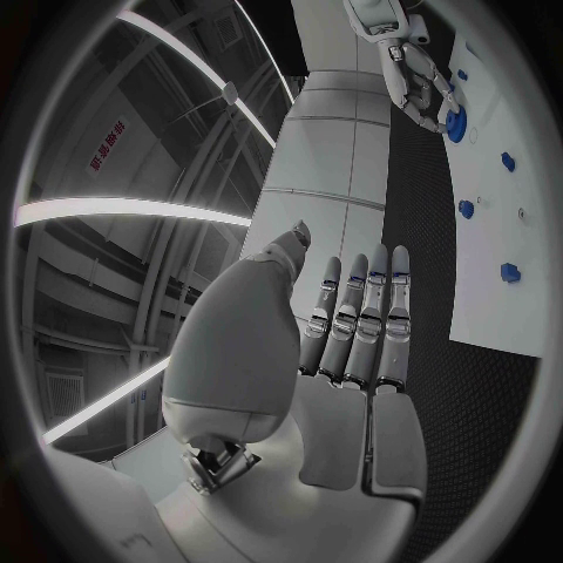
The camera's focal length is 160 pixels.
(1) From the camera's point of view, is the spot at pixel (353, 168) or the spot at pixel (248, 212) farther away? Return JSON.
Solution: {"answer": "spot at pixel (248, 212)"}
(2) For the spot at pixel (235, 114) and the spot at pixel (160, 275), whose distance to the camera is larger? Return JSON.
Solution: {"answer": "spot at pixel (235, 114)"}
(3) Between the spot at pixel (219, 228) and the spot at pixel (345, 136), which is further from where the shot was taken? Return JSON.
Solution: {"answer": "spot at pixel (219, 228)"}
(4) Estimate the distance between the camera and the spot at pixel (256, 223). (in cm) Return JSON.
Solution: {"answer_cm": 139}
(5) How far apart, point to point, are the spot at pixel (256, 223) and the spot at pixel (353, 168), in cm? Return JSON.
Solution: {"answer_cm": 96}
